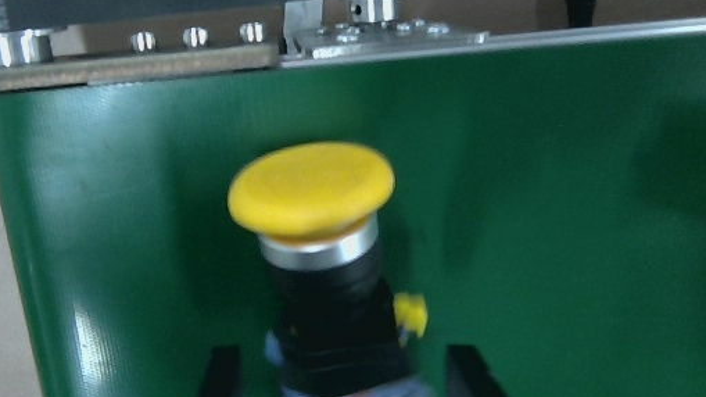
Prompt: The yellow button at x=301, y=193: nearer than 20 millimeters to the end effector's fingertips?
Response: no

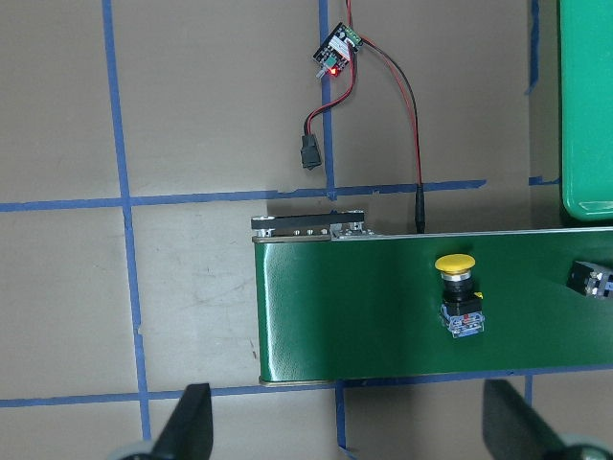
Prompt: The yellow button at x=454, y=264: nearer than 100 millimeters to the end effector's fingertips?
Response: no

